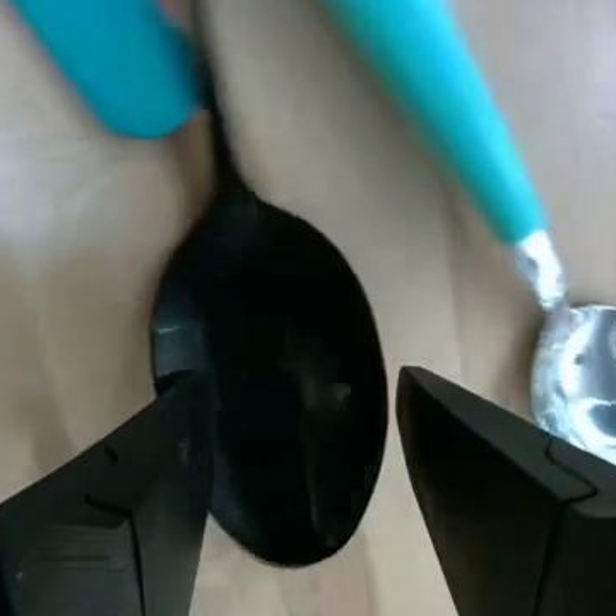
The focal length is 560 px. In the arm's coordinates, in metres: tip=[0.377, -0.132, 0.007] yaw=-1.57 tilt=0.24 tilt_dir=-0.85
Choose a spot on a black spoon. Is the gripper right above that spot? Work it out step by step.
Black spoon: pixel (286, 402)
Where the gripper would land: (319, 399)
Error right in the picture ~ -0.006 m
Error up in the picture ~ -0.001 m
Picture right, in the arm's axes = (cos(yaw), sin(yaw)) = (cos(-1.57), sin(-1.57)) = (0.001, -1.000)
Picture up, in the arm's axes = (-sin(yaw), cos(yaw)) = (1.000, 0.001)
Move = error right * picture right + error up * picture up = -0.006 * (0.001, -1.000) + (-0.001) * (1.000, 0.001) = (-0.001, 0.006) m
Target = tip + move = (0.377, -0.132) + (-0.001, 0.006) = (0.376, -0.126) m
Length of the move = sqrt((-0.001)**2 + 0.006**2) = 0.006 m
Lined up (within 0.02 m)? 0.006 < 0.02, so yes
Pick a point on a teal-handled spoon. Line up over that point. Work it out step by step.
Teal-handled spoon: pixel (493, 171)
Where the gripper would land: (319, 399)
Error right in the picture ~ 0.039 m
Error up in the picture ~ 0.044 m
Picture right, in the arm's axes = (cos(yaw), sin(yaw)) = (cos(-1.57), sin(-1.57)) = (0.001, -1.000)
Picture up, in the arm's axes = (-sin(yaw), cos(yaw)) = (1.000, 0.001)
Move = error right * picture right + error up * picture up = 0.039 * (0.001, -1.000) + 0.044 * (1.000, 0.001) = (0.044, -0.039) m
Target = tip + move = (0.377, -0.132) + (0.044, -0.039) = (0.421, -0.171) m
Length of the move = sqrt(0.044**2 + (-0.039)**2) = 0.059 m
Lined up to begin with (within 0.02 m)? 0.059 >= 0.02, so no
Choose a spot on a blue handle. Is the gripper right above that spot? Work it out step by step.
Blue handle: pixel (106, 62)
Where the gripper would land: (319, 399)
Error right in the picture ~ -0.037 m
Error up in the picture ~ 0.062 m
Picture right, in the arm's axes = (cos(yaw), sin(yaw)) = (cos(-1.57), sin(-1.57)) = (0.001, -1.000)
Picture up, in the arm's axes = (-sin(yaw), cos(yaw)) = (1.000, 0.001)
Move = error right * picture right + error up * picture up = -0.037 * (0.001, -1.000) + 0.062 * (1.000, 0.001) = (0.062, 0.037) m
Target = tip + move = (0.377, -0.132) + (0.062, 0.037) = (0.439, -0.095) m
Length of the move = sqrt(0.062**2 + 0.037**2) = 0.072 m
Lined up (within 0.02 m)? 0.072 >= 0.02, so no
